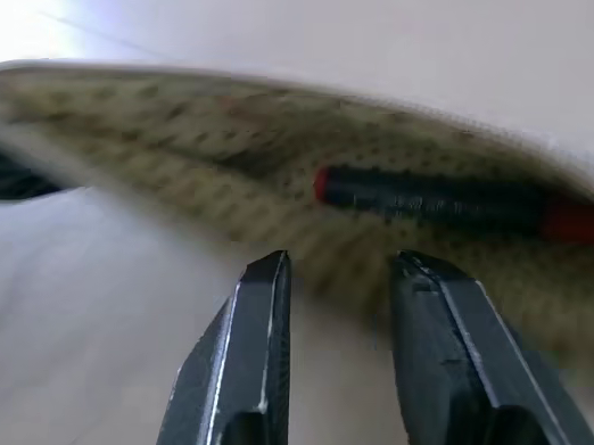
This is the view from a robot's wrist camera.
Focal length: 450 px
point (501,323) camera range: 6.6 centimeters
point (241,299) camera range: 7.3 centimeters
point (298,172) camera range: 16.5 centimeters
point (418,225) camera range: 15.5 centimeters
point (298,154) camera range: 15.7 centimeters
point (357,205) camera range: 15.3 centimeters
range to point (252,268): 8.5 centimeters
